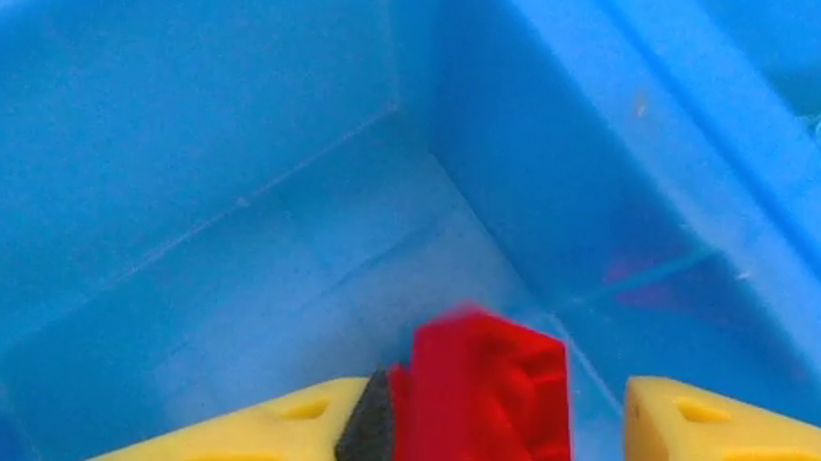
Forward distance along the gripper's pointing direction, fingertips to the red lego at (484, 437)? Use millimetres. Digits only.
26
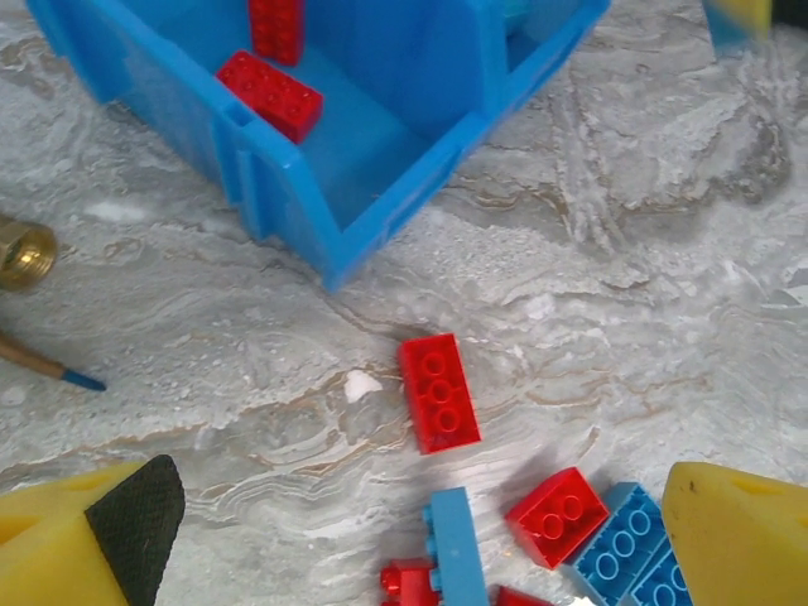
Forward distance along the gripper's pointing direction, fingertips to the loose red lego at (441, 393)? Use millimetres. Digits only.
165
